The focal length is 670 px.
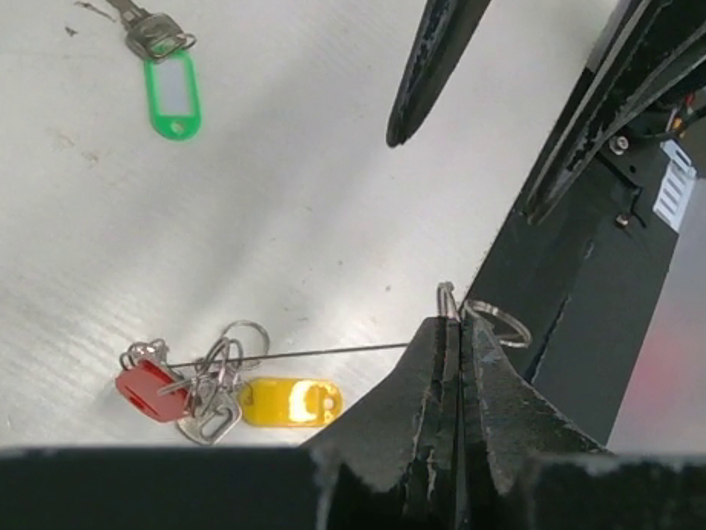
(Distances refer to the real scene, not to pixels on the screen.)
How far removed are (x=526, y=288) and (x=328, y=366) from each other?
0.439 feet

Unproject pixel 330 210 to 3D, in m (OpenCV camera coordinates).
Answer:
(-0.011, -0.028, 0.350)

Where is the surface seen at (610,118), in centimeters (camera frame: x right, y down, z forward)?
(5.6, -3.2, 13.7)

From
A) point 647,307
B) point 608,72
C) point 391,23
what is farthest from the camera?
point 647,307

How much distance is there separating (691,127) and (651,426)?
24.5 cm

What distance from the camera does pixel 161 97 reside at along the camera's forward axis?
1.082 feet

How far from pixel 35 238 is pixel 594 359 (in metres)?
0.30

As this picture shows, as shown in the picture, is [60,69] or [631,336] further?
[631,336]

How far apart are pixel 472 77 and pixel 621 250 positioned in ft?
0.50

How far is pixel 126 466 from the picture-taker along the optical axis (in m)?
0.04

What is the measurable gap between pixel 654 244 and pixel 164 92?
32.7cm

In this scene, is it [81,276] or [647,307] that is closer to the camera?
[81,276]

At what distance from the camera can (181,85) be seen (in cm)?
33.5

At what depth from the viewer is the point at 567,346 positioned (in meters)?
0.39

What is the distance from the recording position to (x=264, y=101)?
35.0cm

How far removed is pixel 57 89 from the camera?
1.028 ft

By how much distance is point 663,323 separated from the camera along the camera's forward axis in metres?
0.43

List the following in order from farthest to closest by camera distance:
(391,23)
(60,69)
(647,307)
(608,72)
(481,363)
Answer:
(647,307) > (391,23) > (60,69) > (608,72) > (481,363)

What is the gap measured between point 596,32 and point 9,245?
1.308 feet

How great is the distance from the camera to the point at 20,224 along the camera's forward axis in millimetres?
296

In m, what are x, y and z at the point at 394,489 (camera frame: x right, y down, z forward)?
(0.003, 0.014, 0.042)

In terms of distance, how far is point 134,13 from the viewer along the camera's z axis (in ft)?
1.09

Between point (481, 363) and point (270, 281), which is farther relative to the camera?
point (270, 281)
